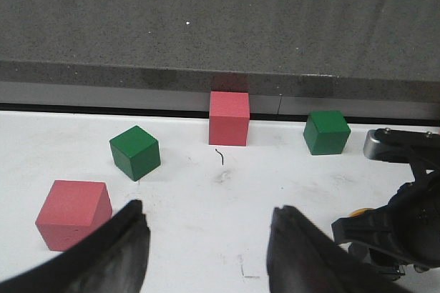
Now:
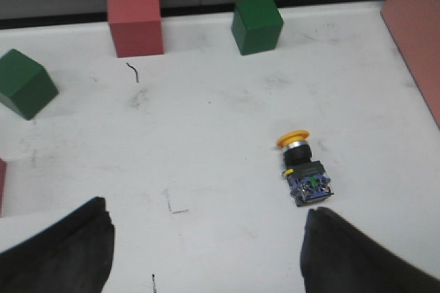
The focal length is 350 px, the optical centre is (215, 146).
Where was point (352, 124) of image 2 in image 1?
hidden
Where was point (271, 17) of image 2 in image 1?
[340, 125]
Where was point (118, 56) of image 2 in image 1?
[209, 143]
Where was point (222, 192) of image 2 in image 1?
hidden
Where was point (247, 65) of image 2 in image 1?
[316, 163]
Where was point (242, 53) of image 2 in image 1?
[312, 153]
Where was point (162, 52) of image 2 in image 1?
[245, 144]
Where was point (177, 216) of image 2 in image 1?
[248, 280]
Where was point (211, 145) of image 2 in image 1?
hidden
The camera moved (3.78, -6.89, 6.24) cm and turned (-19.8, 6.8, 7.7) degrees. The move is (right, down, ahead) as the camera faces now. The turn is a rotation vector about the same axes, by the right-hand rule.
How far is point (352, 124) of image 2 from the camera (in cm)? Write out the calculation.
Match in image 1: hidden, so can't triangulate
Depth by eye ≈ 42.7 cm
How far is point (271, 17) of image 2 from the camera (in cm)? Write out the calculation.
Match in image 1: (340, 125)
Lens distortion: small
Without the rotation = (340, 125) rotated by (19.8, -6.8, -7.7) degrees = (291, -16)
Parallax in y = -16 − 17 = -33 px
Pixels from centre = -16 − 146 = -162 px
Depth = (focal length × move down − pixels from centre × move ahead) ÷ parallax = (350 × (-6.89) − (-162) × 6.24) ÷ (-33) = (-2411.5 − (-1010.88)) ÷ (-33) = -1400.62 ÷ (-33) = 42.4 cm
